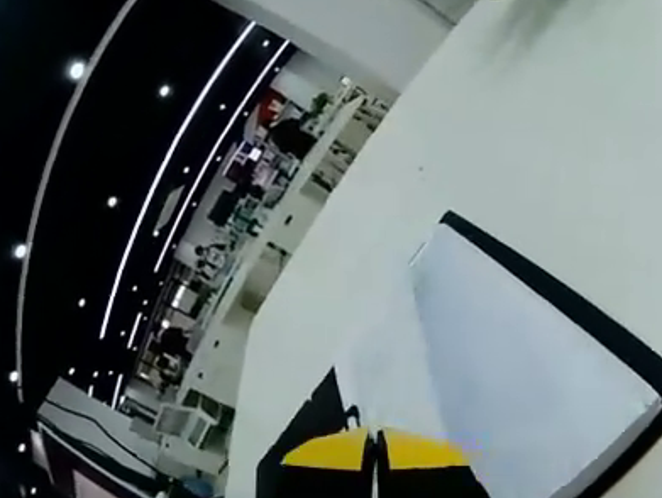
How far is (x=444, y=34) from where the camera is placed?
8.092 ft

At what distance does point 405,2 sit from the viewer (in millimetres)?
2362

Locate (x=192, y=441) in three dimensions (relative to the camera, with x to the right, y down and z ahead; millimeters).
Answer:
(-1373, 1780, 2866)

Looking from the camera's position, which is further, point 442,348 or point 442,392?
point 442,348

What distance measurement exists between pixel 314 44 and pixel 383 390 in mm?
2916

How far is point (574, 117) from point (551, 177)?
72 mm

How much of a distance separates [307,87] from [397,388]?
270.45 inches

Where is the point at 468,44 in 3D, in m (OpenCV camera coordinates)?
(0.309, -0.494, 0.705)

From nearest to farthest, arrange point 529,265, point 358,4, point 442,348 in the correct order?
point 529,265
point 442,348
point 358,4

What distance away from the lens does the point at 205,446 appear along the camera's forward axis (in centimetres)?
293.1

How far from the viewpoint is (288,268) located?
44.48 inches

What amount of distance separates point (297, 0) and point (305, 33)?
11.29 inches

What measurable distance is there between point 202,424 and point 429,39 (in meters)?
3.826

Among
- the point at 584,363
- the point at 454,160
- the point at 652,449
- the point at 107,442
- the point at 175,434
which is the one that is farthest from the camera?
the point at 107,442

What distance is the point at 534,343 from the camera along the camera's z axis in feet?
0.598

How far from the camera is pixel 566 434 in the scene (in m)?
0.129

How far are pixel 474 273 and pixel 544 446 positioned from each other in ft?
0.523

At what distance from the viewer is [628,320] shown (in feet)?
0.454

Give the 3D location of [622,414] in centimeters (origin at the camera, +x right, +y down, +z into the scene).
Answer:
(13.0, 7.3, 10.8)

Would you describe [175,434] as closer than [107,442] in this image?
Yes

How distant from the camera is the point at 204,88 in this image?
4501 millimetres

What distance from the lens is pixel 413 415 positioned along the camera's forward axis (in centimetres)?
24.6

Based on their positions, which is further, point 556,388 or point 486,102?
point 486,102
